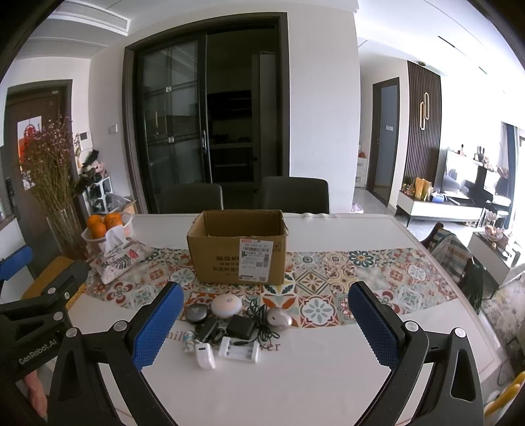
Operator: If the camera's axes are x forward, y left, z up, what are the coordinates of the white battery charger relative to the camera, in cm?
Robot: [35.2, 5.3, -25.0]
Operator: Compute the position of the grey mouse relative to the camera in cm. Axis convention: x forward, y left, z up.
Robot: [40.0, -3.0, -19.5]
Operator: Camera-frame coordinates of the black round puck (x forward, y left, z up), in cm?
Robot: [40.6, 15.5, -19.7]
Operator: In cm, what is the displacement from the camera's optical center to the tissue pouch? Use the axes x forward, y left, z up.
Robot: [52.8, 47.1, -11.0]
